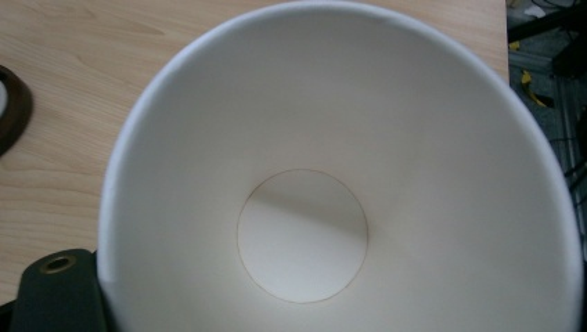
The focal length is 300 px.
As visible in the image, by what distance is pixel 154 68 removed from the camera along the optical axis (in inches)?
9.95

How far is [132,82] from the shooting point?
0.246m

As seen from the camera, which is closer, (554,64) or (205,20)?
(205,20)

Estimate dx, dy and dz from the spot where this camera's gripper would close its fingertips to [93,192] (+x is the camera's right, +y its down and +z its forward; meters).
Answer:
(-0.143, 0.010, 0.089)

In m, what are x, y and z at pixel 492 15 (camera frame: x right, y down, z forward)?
(0.202, -0.153, 0.301)

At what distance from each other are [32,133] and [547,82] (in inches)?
57.36

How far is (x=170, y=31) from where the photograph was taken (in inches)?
10.81

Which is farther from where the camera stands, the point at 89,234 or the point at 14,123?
the point at 14,123

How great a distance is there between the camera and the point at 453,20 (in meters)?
0.295

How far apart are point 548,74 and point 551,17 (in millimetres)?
235

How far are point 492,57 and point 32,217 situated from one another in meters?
0.385

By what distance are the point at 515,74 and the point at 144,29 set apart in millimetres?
1304

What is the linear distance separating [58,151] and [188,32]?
14.6 centimetres

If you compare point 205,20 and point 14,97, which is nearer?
point 14,97

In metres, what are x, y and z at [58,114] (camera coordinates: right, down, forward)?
(-0.180, -0.041, 0.230)

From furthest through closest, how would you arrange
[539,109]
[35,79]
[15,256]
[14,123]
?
[539,109] → [35,79] → [14,123] → [15,256]

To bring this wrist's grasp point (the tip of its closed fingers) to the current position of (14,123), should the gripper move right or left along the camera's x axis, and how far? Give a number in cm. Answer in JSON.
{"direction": "left", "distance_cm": 21.1}

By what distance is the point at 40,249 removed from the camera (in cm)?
18.4

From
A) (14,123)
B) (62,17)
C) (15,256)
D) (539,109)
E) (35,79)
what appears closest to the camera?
(15,256)

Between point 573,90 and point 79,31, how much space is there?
145.8 centimetres

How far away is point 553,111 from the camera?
1036 millimetres

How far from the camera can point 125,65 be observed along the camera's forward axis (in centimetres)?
25.4

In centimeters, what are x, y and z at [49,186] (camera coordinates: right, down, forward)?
(-16.6, 1.3, 20.3)

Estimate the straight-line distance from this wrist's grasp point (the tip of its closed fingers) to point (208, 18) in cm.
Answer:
24.4

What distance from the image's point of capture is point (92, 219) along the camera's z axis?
19.4cm

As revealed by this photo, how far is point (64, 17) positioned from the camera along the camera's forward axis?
278mm

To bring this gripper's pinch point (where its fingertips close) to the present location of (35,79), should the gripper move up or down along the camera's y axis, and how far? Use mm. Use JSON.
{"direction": "up", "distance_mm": 80}
